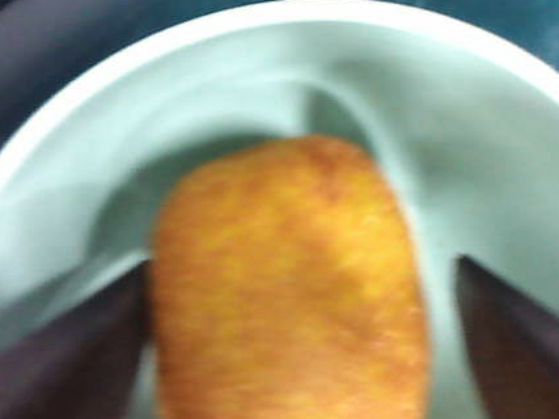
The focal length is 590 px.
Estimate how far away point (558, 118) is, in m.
0.097
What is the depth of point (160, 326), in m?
0.104
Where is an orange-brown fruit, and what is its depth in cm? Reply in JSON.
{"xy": [288, 321], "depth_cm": 9.8}
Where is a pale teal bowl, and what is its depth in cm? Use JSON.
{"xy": [509, 173], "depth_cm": 12.3}
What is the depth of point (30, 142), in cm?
8.8
